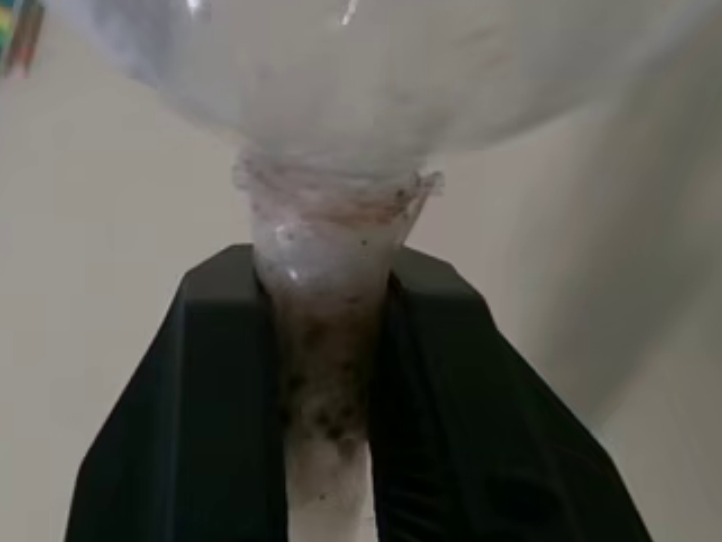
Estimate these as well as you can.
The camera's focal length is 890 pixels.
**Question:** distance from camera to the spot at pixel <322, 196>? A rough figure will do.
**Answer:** 7 centimetres

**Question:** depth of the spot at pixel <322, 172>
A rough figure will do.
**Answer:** 7 centimetres

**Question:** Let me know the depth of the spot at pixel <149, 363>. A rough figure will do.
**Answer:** 7 centimetres

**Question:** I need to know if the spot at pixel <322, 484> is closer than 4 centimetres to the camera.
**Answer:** Nope

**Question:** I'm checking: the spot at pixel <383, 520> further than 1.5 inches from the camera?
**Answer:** Yep

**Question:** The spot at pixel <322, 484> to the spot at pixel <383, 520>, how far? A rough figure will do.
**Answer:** 1 centimetre

